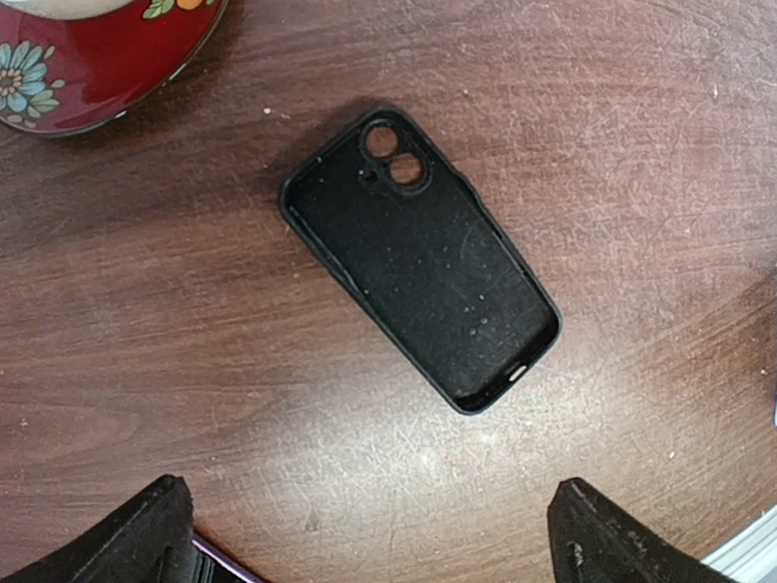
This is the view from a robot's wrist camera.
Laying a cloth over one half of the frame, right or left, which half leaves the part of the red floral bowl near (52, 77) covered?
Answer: left
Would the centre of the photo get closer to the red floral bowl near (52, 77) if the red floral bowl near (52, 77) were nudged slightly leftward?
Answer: no
